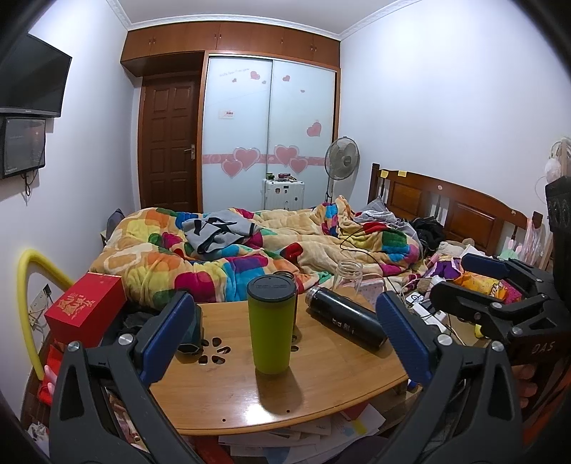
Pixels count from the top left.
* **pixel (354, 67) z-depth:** 1.82 metres
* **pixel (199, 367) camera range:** 0.31 metres
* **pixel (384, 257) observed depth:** 0.93 metres
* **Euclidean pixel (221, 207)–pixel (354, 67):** 2.16 metres
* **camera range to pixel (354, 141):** 2.06 metres
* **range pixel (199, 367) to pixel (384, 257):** 0.87 metres
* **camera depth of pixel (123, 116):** 1.81 metres
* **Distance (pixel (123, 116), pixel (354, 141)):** 2.69 metres
